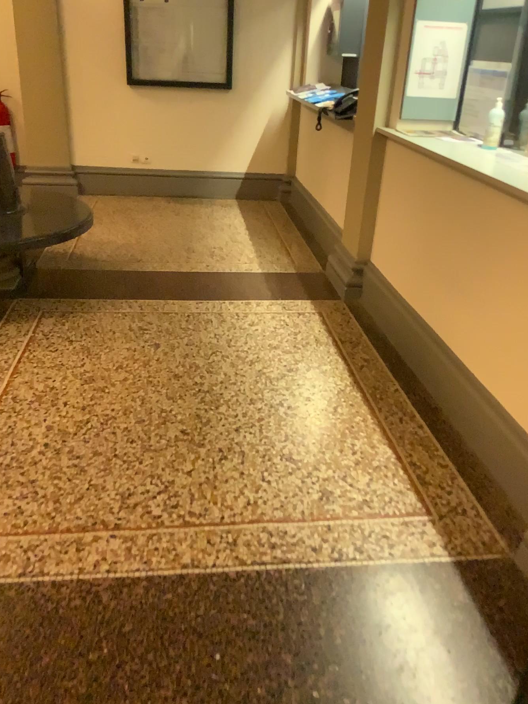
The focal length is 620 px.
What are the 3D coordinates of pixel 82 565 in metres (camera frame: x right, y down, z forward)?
(-0.53, 0.62, 1.80)

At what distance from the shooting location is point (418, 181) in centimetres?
309

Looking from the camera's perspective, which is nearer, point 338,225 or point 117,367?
point 117,367

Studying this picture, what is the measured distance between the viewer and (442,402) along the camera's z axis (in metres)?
2.65

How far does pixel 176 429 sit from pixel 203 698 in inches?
45.7

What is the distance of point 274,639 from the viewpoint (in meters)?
1.61

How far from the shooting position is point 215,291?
389 centimetres

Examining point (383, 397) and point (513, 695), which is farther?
point (383, 397)

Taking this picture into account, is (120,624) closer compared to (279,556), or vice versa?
(120,624)

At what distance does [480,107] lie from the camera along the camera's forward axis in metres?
3.18

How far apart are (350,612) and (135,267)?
9.83 ft

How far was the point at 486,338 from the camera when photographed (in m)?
2.44

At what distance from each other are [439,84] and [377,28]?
1.66 feet

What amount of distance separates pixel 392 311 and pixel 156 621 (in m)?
2.18

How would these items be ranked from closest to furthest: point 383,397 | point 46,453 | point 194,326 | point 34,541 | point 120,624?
1. point 120,624
2. point 34,541
3. point 46,453
4. point 383,397
5. point 194,326

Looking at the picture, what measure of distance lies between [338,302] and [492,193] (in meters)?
1.56

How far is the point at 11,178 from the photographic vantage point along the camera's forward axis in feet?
11.3

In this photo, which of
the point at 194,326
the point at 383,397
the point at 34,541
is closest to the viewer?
the point at 34,541

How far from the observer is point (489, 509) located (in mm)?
2150

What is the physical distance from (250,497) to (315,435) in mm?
472

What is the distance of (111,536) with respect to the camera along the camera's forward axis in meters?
1.91

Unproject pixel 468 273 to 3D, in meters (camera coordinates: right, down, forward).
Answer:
(0.84, -0.32, 2.57)

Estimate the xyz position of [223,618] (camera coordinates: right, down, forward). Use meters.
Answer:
(-0.11, 0.71, 1.66)
